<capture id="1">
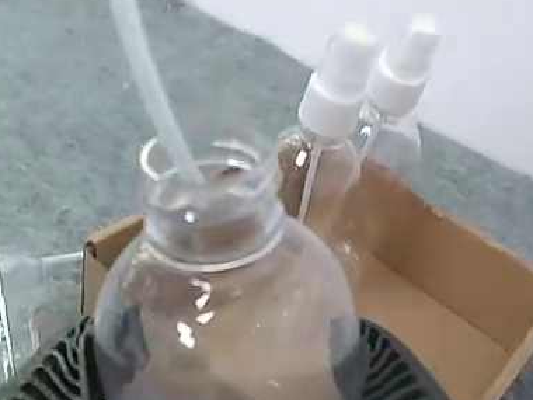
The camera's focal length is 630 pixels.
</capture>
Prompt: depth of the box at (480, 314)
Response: 32.5 cm.

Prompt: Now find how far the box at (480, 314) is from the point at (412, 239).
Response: 4.9 cm.

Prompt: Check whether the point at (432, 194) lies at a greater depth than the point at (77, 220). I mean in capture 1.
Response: Yes.

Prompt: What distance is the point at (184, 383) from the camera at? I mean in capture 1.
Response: 9.8 cm.

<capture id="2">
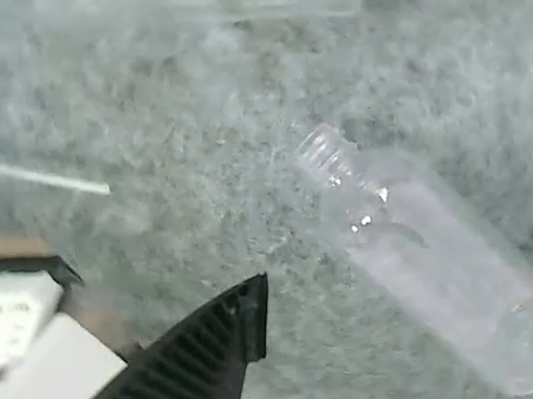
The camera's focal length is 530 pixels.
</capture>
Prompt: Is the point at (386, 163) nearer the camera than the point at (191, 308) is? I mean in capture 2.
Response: Yes.

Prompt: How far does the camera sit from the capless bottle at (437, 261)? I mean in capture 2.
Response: 19.7 cm.

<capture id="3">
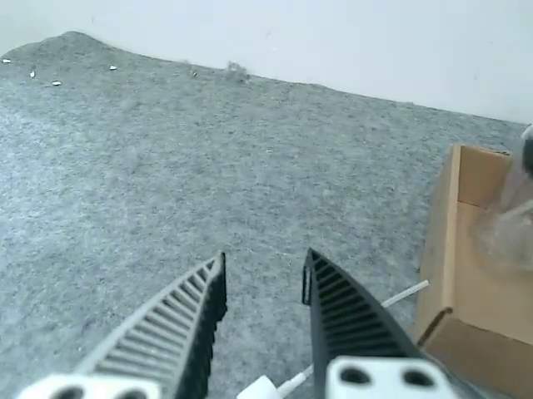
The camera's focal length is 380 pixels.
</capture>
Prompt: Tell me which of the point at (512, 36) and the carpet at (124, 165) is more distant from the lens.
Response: The point at (512, 36).

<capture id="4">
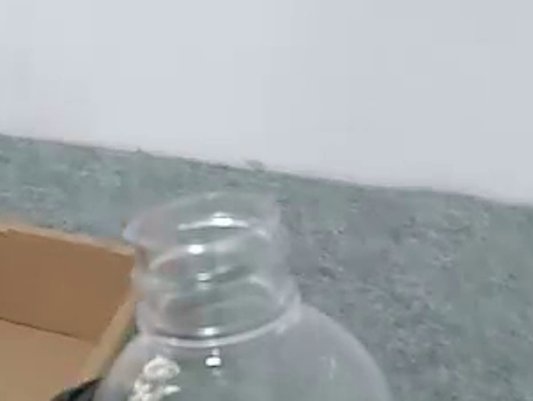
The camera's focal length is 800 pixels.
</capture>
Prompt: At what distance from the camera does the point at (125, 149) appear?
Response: 49.3 cm.

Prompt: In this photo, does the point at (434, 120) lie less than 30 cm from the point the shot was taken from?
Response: No.

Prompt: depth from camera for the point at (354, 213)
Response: 45.8 cm.

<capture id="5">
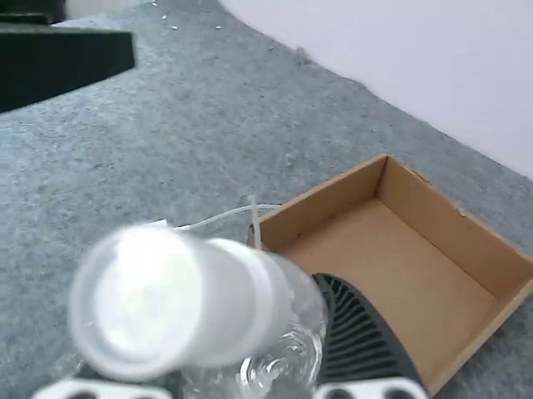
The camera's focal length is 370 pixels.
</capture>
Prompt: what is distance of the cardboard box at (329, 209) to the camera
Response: 33.9 cm.

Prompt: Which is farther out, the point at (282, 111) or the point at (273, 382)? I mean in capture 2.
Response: The point at (273, 382).

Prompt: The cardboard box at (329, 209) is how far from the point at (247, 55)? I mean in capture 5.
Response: 31.1 cm.

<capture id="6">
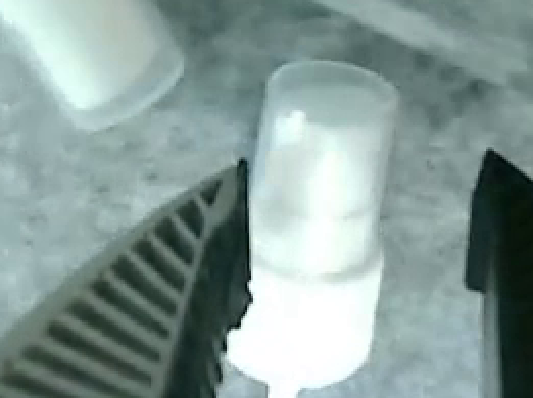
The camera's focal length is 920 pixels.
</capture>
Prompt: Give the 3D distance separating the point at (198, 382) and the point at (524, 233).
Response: 4.3 cm.

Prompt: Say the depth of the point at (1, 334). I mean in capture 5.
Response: 25.4 cm.

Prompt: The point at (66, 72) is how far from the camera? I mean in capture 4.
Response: 47.9 cm.

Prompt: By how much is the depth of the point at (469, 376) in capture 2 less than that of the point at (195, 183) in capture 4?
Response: 25.1 cm.

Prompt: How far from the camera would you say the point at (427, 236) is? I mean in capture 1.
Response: 32.9 cm.

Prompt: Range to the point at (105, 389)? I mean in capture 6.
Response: 9.6 cm.

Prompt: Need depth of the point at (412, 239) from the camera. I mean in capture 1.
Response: 33.5 cm.

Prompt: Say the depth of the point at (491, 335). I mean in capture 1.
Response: 32.5 cm.

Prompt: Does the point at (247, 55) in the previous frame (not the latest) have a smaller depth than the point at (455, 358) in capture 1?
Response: No.

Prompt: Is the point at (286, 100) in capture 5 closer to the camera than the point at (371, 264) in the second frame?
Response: No.

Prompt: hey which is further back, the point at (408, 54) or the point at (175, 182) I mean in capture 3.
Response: The point at (408, 54).

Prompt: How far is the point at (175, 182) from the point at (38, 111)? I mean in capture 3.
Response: 15.8 cm.

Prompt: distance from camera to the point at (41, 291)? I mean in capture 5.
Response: 27.8 cm.

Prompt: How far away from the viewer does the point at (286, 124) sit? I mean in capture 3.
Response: 32.4 cm.

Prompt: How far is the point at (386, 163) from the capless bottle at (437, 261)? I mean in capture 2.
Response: 4.5 cm.

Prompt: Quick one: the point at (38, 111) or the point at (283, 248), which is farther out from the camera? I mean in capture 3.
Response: The point at (38, 111).

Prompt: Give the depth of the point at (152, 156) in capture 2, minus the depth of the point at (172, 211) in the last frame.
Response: 7.1 cm.

